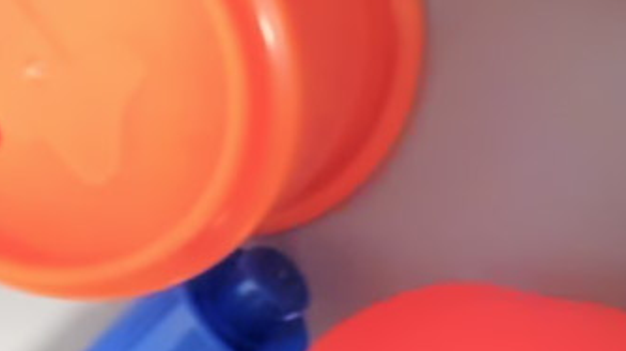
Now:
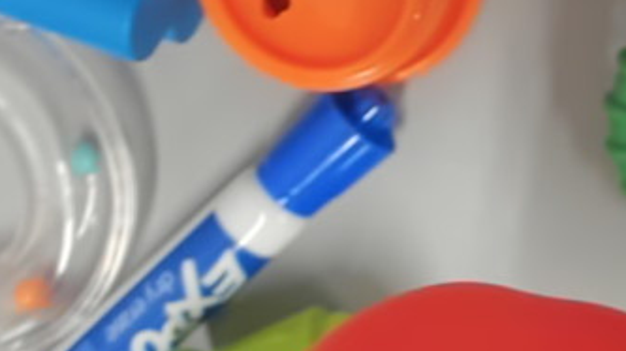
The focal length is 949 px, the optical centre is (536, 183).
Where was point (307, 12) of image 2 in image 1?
[34, 153]
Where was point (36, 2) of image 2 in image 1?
out of view
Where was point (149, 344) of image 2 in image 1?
out of view
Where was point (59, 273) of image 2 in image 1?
out of view
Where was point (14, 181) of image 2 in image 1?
out of view
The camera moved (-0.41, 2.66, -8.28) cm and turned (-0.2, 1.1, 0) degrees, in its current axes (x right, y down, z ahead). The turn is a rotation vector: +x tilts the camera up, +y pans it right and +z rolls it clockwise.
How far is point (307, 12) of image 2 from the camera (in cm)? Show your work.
Same point in image 1: (34, 153)
Lens distortion: small
Corrected for the turn = (34, 153) rotated by (0.2, -1.1, 0) degrees = (10, 149)
Parallax in x = 10 - 307 = -297 px
Pixels from centre = 10 - 536 = -526 px
Depth = (focal length * move right - pixels from centre * move ahead) / parallax = (949 * (-0.41) - (-526) * (-8.28)) / (-297) = (-389.09 - 4355.28) / (-297) = -4744.37 / (-297) = 16.0 cm
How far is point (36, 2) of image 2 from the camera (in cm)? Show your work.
Same point in image 1: out of view, so can't triangulate
Depth ≈ 16.1 cm
